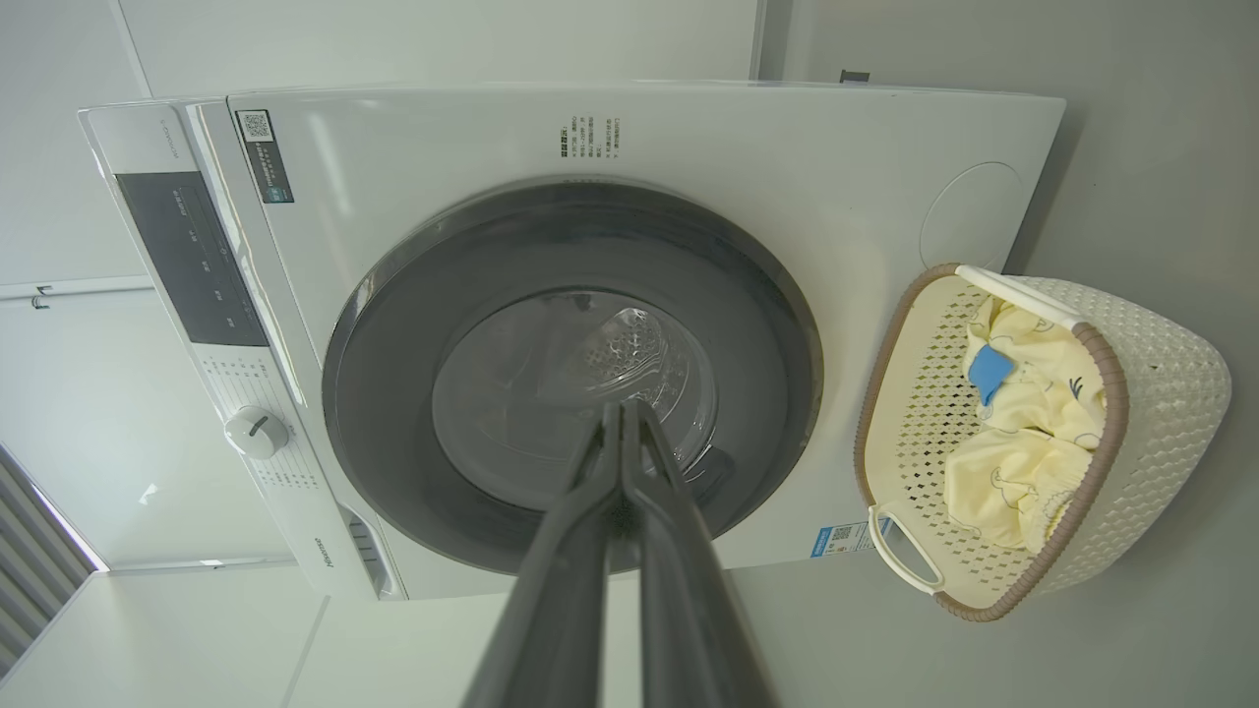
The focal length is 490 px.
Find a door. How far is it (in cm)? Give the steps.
Position in the image: (393, 345)
Edges: (325, 415), (814, 324)
Span in the image = √((814 − 325)² + (415 − 324)²) = 497 px
True span ≈ 43.6 cm
Distance = focal length × true span ÷ span in the image = 490 × 43.6 ÷ 497 = 43.0 cm
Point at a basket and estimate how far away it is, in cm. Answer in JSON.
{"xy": [1161, 393], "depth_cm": 29.8}
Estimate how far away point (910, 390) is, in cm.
51.9
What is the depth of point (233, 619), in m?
1.160
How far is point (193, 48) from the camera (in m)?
0.736
